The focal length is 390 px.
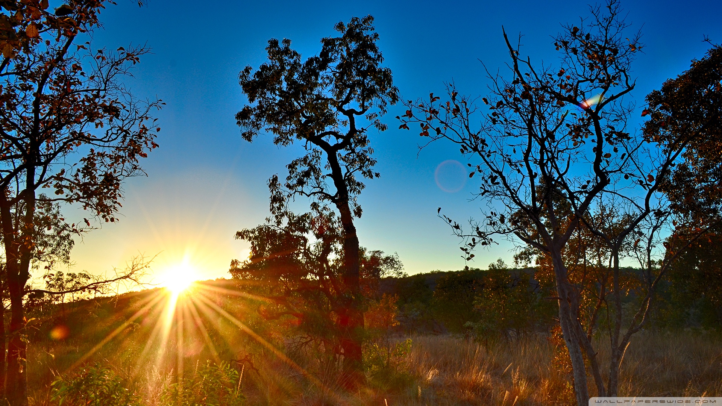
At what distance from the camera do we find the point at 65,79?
252 inches

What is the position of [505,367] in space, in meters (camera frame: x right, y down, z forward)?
(5.09, 5.76, 13.59)

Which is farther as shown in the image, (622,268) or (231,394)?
(622,268)

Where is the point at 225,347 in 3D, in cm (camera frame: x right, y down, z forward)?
(-515, 548, 1468)

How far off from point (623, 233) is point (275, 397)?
8083 mm

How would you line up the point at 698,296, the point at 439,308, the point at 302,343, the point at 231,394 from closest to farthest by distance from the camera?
the point at 231,394 < the point at 302,343 < the point at 698,296 < the point at 439,308

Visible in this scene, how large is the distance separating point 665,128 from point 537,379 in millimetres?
8189

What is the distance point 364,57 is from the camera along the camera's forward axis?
467 inches

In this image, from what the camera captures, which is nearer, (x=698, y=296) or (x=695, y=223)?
(x=695, y=223)

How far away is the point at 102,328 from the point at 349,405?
20539mm

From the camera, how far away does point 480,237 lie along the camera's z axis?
20.5 feet

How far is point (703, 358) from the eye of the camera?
14.5 metres

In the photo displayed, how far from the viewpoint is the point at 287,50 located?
11781 mm

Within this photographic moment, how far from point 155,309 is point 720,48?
31864 millimetres

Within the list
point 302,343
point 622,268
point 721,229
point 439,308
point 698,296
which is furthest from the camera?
point 439,308

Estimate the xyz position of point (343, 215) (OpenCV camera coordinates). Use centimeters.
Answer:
(-55, 38, 1198)

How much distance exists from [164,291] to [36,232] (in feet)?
95.4

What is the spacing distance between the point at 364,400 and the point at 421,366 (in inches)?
167

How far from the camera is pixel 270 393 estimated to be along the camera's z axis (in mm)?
9586

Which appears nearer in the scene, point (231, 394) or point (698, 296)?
point (231, 394)

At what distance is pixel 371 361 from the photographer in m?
11.9

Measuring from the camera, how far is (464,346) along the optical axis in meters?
17.1

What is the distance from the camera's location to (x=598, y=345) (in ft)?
52.3
